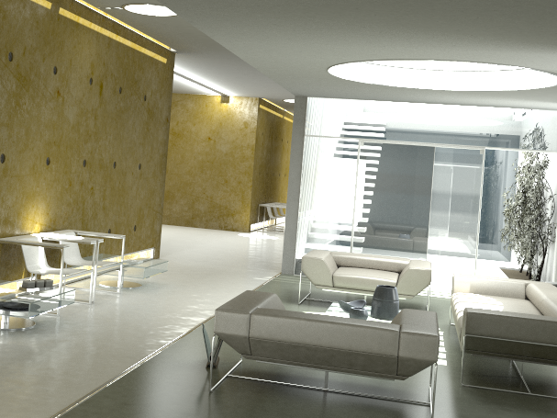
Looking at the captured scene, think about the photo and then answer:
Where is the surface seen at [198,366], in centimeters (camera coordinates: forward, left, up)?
(628, 61, -120)

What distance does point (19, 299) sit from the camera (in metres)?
6.68

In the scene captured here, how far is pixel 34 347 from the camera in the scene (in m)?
6.35

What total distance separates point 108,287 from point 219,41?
11.8 feet

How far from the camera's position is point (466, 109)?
469 inches

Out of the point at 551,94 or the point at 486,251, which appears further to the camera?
the point at 486,251

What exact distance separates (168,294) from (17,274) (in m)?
1.89

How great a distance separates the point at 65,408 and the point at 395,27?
11.9 feet

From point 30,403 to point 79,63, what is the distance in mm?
5300

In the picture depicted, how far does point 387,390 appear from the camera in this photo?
610 centimetres

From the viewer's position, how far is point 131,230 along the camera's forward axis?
1162cm

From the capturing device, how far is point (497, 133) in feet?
38.9

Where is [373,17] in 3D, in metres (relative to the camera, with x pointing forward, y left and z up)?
(5.94, -0.69, 1.39)

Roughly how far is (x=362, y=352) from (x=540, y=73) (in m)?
5.20

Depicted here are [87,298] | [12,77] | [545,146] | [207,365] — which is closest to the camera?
[207,365]

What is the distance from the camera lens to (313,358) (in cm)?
555

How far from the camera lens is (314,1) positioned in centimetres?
549

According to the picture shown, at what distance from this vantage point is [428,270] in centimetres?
936

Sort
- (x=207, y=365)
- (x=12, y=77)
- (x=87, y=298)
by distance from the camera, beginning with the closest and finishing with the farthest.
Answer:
(x=207, y=365), (x=12, y=77), (x=87, y=298)

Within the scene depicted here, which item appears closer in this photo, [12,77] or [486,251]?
[12,77]

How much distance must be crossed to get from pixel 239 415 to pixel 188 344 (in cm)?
195

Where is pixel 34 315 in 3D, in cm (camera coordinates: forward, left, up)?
(669, 203, -89)

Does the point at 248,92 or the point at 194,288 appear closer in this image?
the point at 194,288
